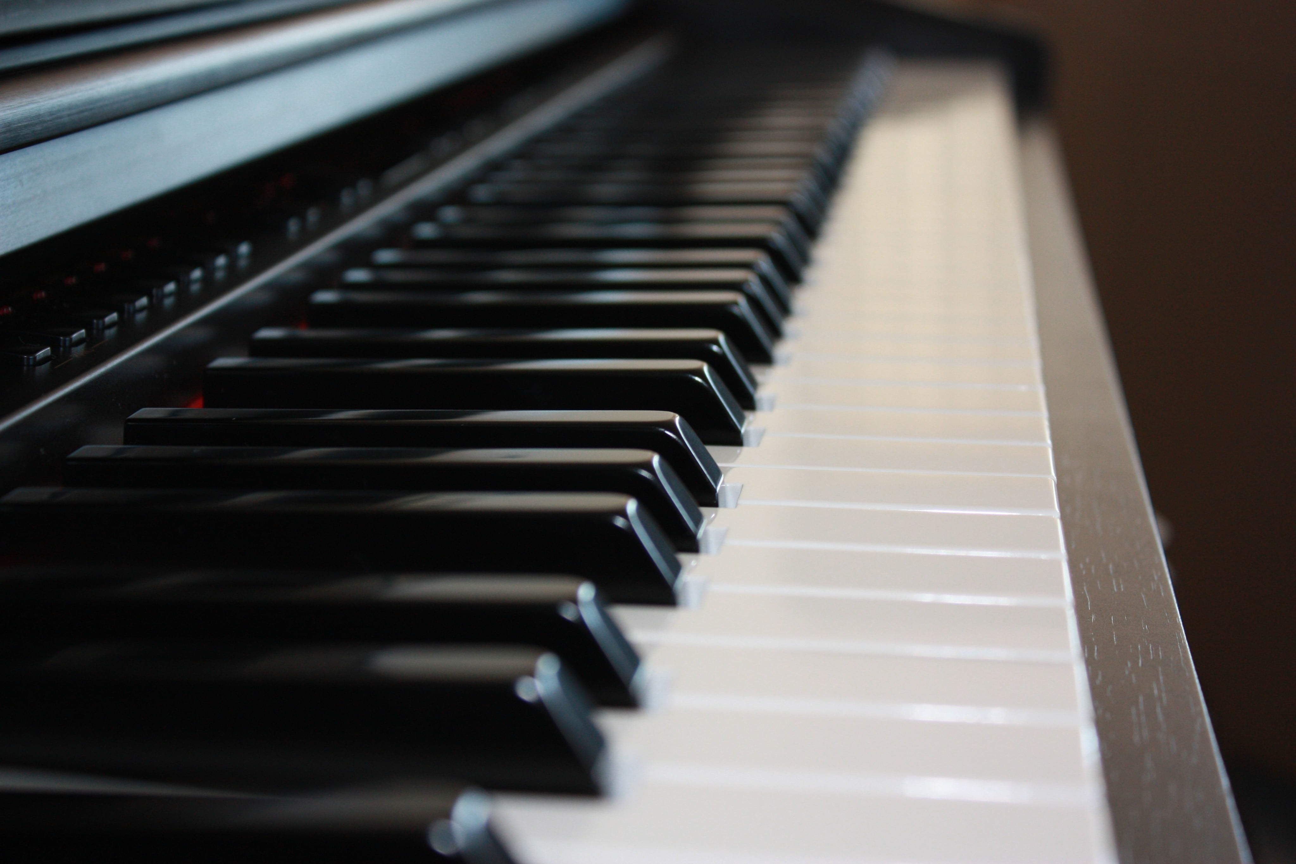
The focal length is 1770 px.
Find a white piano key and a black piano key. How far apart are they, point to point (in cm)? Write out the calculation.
White piano key: at (853, 742), depth ~ 20.1 cm
Black piano key: at (406, 476), depth ~ 25.1 cm
Difference across the image ~ 6.5 cm
Depth difference = 25.1 - 20.1 = 5.0 cm
Distance = sqrt(difference across the image**2 + depth difference**2) = sqrt(6.5**2 + 5.0**2) = 8.2 cm
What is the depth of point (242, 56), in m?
0.323
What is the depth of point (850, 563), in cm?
24.1
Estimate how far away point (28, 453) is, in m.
0.250
